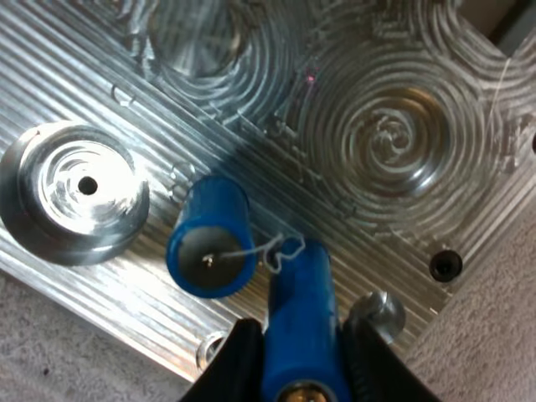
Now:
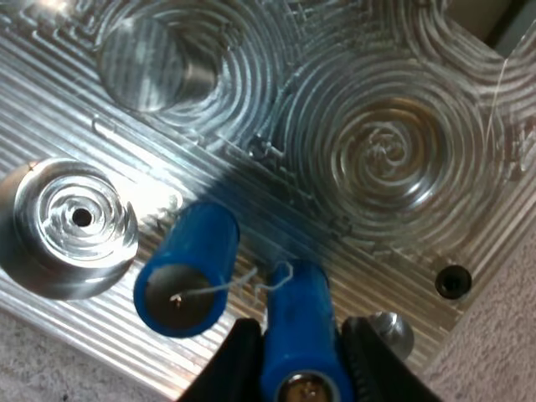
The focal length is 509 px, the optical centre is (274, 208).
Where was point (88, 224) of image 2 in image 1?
[93, 192]
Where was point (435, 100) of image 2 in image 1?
[442, 93]
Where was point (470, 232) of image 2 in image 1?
[464, 219]
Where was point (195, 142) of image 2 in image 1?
[212, 116]
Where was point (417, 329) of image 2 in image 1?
[409, 309]
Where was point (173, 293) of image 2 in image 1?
[205, 254]
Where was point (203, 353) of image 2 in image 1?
[206, 325]
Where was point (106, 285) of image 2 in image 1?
[111, 253]
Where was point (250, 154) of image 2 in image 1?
[265, 132]
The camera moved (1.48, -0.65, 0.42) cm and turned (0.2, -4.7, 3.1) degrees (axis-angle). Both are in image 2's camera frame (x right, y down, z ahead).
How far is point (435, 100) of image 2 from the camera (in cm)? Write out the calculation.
In image 1: (442, 93)
Lens distortion: small
Corrected for the turn = (442, 93) rotated by (-0.2, 4.7, -3.1) degrees = (483, 81)
Parallax in x = 483 - 435 = 48 px
Pixels from centre = 483 - 274 = 209 px
Depth = (focal length * move right - pixels from centre * move ahead) / parallax = (509 * 1.48 - 209 * 0.42) / 48 = (753.32 - 87.78) / 48 = 665.54 / 48 = 13.9 cm
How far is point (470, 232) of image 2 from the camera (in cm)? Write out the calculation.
In image 1: (464, 219)
Lens distortion: small
Corrected for the turn = (464, 219) rotated by (-0.2, 4.7, -3.1) degrees = (514, 209)
Parallax in x = 514 - 470 = 44 px
Pixels from centre = 514 - 274 = 240 px
Depth = (focal length * move right - pixels from centre * move ahead) / parallax = (509 * 1.48 - 240 * 0.42) / 44 = (753.32 - 100.8) / 44 = 652.52 / 44 = 14.8 cm
